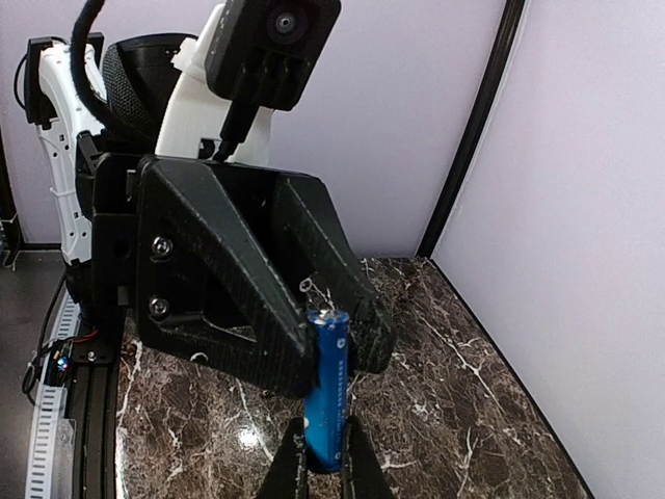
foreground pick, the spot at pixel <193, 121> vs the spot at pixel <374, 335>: spot at pixel <374, 335>
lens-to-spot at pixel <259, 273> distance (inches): 3.4
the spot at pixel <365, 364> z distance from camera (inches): 3.4
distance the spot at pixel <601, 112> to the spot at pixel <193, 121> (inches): 25.8
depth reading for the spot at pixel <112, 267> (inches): 4.6
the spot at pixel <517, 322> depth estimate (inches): 25.7
